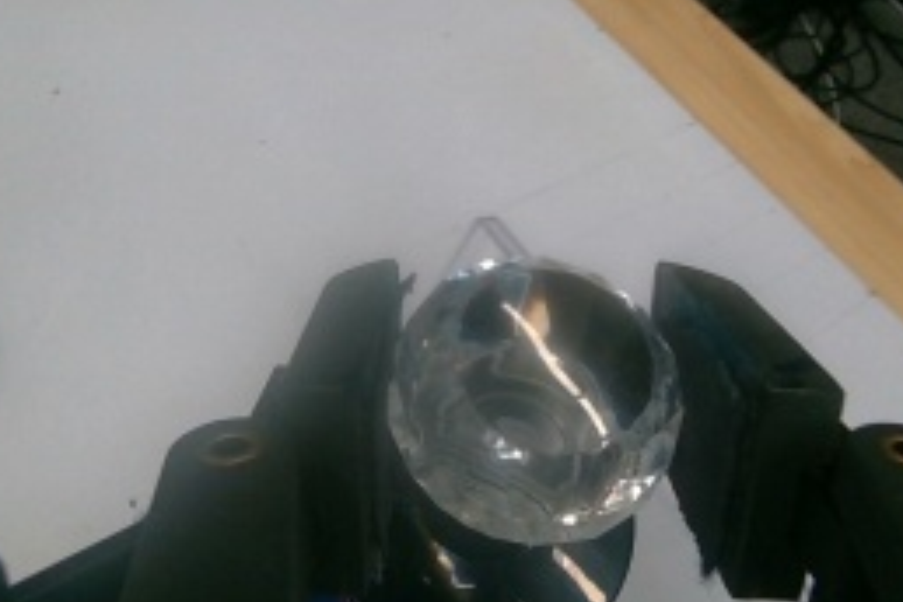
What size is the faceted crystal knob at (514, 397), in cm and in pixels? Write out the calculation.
Actual size ≈ 3.3 cm
Opposite edges: (397, 368), (672, 437)
Apparent size = √((672 - 397)² + (437 - 368)²) = 284 px
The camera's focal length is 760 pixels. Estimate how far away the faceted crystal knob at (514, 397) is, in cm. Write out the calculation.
Distance = focal length × actual size / apparent size = 760 × 3.3 / 284 = 8.8 cm
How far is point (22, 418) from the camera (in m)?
0.258
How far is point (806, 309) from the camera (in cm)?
33.4
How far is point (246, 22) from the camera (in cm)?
38.0
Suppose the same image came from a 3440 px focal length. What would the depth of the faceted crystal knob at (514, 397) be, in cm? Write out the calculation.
Distance = focal length × actual size / apparent size = 3440 × 3.3 / 284 = 40.0 cm
